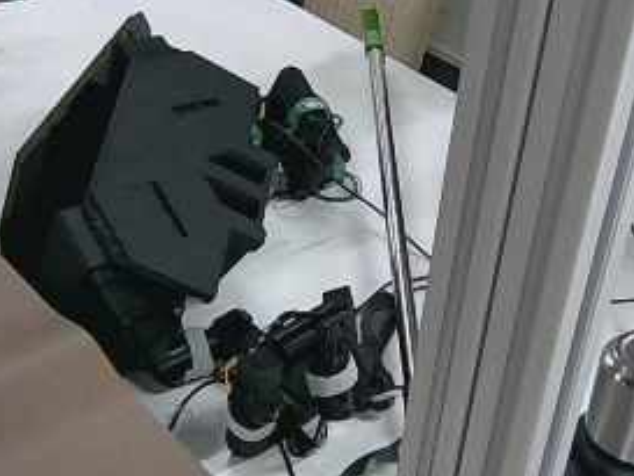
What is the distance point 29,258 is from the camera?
861 mm

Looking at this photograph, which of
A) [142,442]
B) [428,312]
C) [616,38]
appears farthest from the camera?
[142,442]

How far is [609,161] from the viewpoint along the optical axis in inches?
12.70

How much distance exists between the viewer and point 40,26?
1.453 m

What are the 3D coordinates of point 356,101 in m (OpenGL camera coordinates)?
(0.050, 0.171, -1.338)

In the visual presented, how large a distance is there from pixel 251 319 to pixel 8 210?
21.1 cm

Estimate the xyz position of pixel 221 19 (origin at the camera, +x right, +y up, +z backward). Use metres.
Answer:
(-0.134, 0.309, -1.527)

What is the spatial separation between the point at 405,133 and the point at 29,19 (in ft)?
1.815

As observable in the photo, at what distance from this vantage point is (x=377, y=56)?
127.4cm

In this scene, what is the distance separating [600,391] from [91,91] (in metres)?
0.576

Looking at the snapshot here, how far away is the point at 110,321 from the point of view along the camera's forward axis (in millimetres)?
839

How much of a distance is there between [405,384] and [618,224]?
0.534m

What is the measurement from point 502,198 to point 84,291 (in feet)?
1.751

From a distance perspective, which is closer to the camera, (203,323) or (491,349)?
(491,349)

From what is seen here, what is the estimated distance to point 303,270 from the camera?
1027 mm

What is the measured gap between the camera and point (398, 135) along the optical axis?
1.275 meters

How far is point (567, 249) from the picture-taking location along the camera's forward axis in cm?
34.2

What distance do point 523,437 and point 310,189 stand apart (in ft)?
2.482

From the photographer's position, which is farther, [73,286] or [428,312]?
[73,286]

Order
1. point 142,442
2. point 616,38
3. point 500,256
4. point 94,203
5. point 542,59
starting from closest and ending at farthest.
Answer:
point 616,38, point 542,59, point 500,256, point 142,442, point 94,203

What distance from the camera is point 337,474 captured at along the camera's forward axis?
806 mm

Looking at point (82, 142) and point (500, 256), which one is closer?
point (500, 256)

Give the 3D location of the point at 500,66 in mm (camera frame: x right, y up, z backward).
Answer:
(59, 56, -342)
